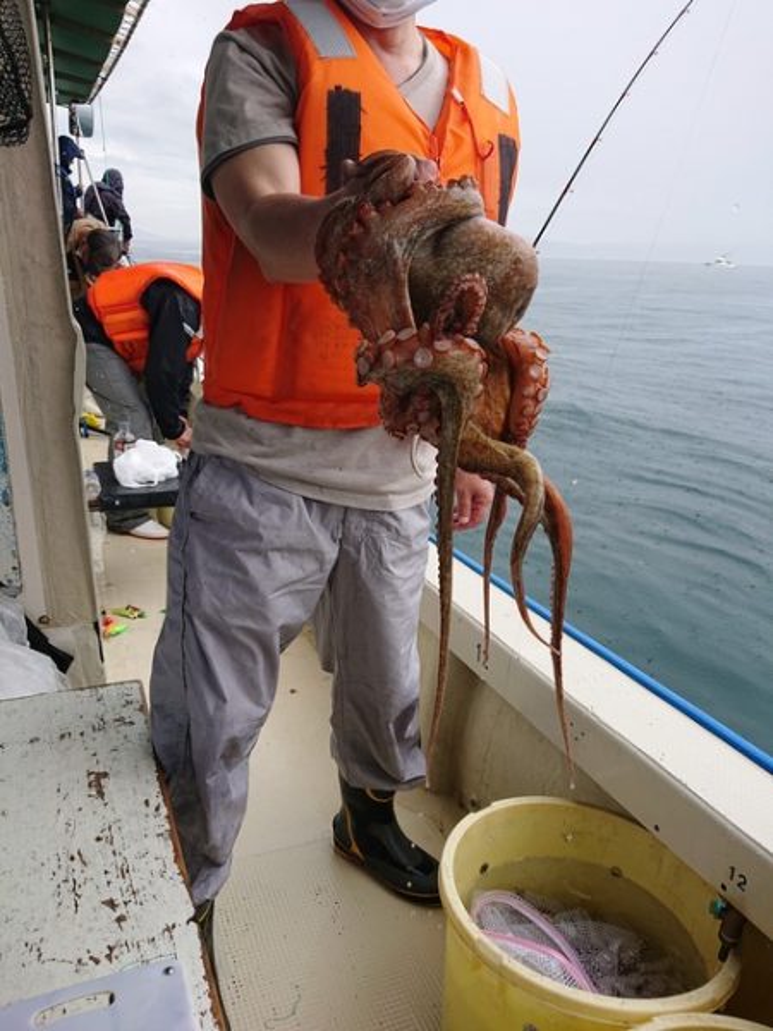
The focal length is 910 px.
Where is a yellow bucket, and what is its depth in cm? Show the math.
Position in the image: (595, 877)
Endpoints: (444, 901), (715, 932)
Size in pixels = √((715 - 444)² + (932 - 901)²) = 273 px
Actual size ≈ 41.0 cm
Distance = focal length · actual size / size in pixels = 910 · 41.0 / 273 = 136.7 cm
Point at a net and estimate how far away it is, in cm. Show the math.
Position in the image: (576, 947)
Endpoints: (471, 906), (686, 988)
Size in pixels = √((686 - 471)² + (988 - 906)²) = 230 px
Actual size ≈ 34.3 cm
Distance = focal length · actual size / size in pixels = 910 · 34.3 / 230 = 135.7 cm
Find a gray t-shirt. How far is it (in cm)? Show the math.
Position in the image: (280, 445)
Endpoints: (263, 26), (332, 500)
Size in pixels = √((332 - 263)² + (500 - 26)²) = 479 px
Actual size ≈ 66.0 cm
Distance = focal length · actual size / size in pixels = 910 · 66.0 / 479 = 125.4 cm
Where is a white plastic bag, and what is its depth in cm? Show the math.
Position in the image: (145, 464)
Endpoints: (114, 469), (179, 457)
Size in pixels = √((179 - 114)² + (469 - 457)²) = 66 px
Actual size ≈ 18.9 cm
Distance = focal length · actual size / size in pixels = 910 · 18.9 / 66 = 260.6 cm
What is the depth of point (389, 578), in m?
1.393
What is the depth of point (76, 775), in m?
1.138
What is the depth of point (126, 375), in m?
3.059
